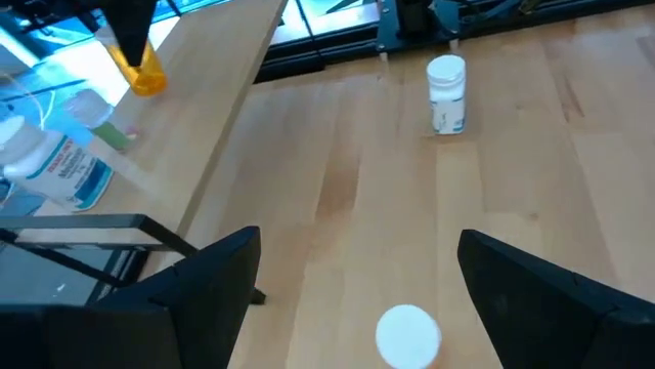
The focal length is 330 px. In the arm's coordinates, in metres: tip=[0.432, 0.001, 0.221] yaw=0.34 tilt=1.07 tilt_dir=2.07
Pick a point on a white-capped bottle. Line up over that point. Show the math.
White-capped bottle: pixel (409, 335)
Where the gripper would land: (415, 360)
Gap right in the picture ≈ -0.002 m
Gap up in the picture ≈ 0.016 m
Picture right, in the arm's axes = (cos(yaw), sin(yaw)) = (cos(0.34), sin(0.34)) = (0.943, 0.333)
Picture up, in the arm's axes = (-sin(yaw), cos(yaw)) = (-0.333, 0.943)
Move = gap right × picture right + gap up × picture up = -0.002 × (0.943, 0.333) + 0.016 × (-0.333, 0.943) = (-0.007, 0.014) m
Target = tip + move = (0.432, 0.001) + (-0.007, 0.014) = (0.425, 0.015) m
Length of the move = √((-0.007)² + 0.014²) = 0.016 m
Lined up before the move (within 0.02 m)? 0.016 < 0.02, so yes
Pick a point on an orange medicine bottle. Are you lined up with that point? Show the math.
Orange medicine bottle: pixel (146, 71)
Where the gripper would land: (415, 360)
Gap right in the picture ≈ -0.229 m
Gap up in the picture ≈ 0.273 m
Picture right, in the arm's axes = (cos(yaw), sin(yaw)) = (cos(0.34), sin(0.34)) = (0.943, 0.333)
Picture up, in the arm's axes = (-sin(yaw), cos(yaw)) = (-0.333, 0.943)
Move = gap right × picture right + gap up × picture up = -0.229 × (0.943, 0.333) + 0.273 × (-0.333, 0.943) = (-0.307, 0.181) m
Target = tip + move = (0.432, 0.001) + (-0.307, 0.181) = (0.125, 0.182) m
Length of the move = √((-0.307)² + 0.181²) = 0.356 m
Lined up (within 0.02 m)? 0.356 ≥ 0.02, so no
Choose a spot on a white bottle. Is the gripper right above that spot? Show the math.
White bottle: pixel (446, 94)
Where the gripper would land: (415, 360)
Gap right in the picture ≈ 0.078 m
Gap up in the picture ≈ 0.258 m
Picture right, in the arm's axes = (cos(yaw), sin(yaw)) = (cos(0.34), sin(0.34)) = (0.943, 0.333)
Picture up, in the arm's axes = (-sin(yaw), cos(yaw)) = (-0.333, 0.943)
Move = gap right × picture right + gap up × picture up = 0.078 × (0.943, 0.333) + 0.258 × (-0.333, 0.943) = (-0.012, 0.269) m
Target = tip + move = (0.432, 0.001) + (-0.012, 0.269) = (0.420, 0.270) m
Length of the move = √((-0.012)² + 0.269²) = 0.269 m
Lined up (within 0.02 m)? 0.269 ≥ 0.02, so no
